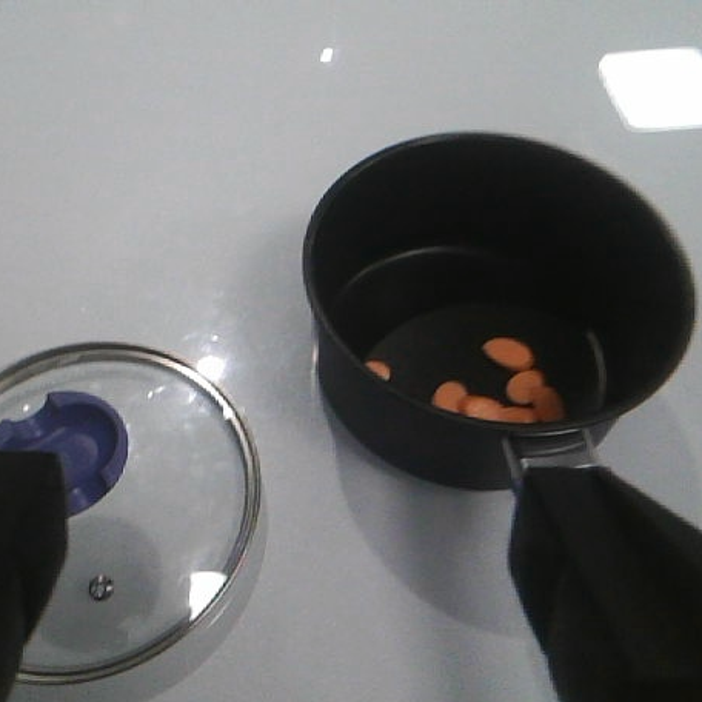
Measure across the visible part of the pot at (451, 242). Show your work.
True size: about 16.2 cm
Edge pixels: (318, 332), (691, 279)
Size in the image = sqrt((691 - 318)^2 + (332 - 279)^2) = 377 px
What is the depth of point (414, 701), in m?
0.321
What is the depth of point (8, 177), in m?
0.489
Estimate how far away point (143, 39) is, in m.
0.566
